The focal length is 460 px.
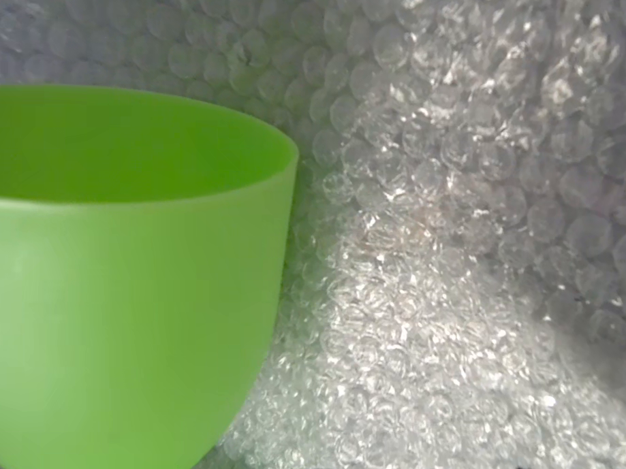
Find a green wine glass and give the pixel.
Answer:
(79, 282)

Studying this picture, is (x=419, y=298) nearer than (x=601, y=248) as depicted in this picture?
No

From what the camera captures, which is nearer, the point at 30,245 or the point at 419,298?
the point at 30,245

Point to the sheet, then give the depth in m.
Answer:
(610, 126), 0.091 m

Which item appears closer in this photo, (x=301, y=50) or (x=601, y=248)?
(x=601, y=248)

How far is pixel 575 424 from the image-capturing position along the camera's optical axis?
4.47 inches

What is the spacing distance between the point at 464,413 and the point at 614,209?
0.073 metres

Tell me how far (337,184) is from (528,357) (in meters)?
0.072

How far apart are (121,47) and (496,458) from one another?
0.178 meters

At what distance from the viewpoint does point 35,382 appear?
103mm

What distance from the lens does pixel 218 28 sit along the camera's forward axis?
0.150 m

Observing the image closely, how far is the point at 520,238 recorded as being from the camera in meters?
0.110

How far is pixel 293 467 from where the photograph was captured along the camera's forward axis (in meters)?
0.189

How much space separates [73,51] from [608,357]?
0.672 ft

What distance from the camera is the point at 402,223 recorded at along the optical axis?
13.0 centimetres

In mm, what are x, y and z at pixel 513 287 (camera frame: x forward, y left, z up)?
(115, -54, -13)

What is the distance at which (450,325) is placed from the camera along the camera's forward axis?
0.423ft

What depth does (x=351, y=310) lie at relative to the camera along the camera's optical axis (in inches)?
5.89

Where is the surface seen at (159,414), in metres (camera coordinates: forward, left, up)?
(0.112, 0.032, -0.037)
